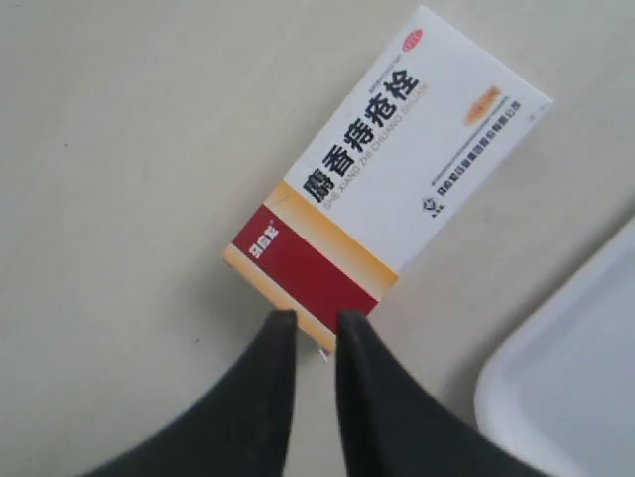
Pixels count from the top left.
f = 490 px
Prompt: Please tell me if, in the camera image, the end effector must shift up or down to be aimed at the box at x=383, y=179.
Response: The gripper should go up.

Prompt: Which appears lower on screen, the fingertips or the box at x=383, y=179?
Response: The fingertips are lower in the picture.

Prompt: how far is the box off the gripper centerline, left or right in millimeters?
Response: Something like 24 mm to the right.

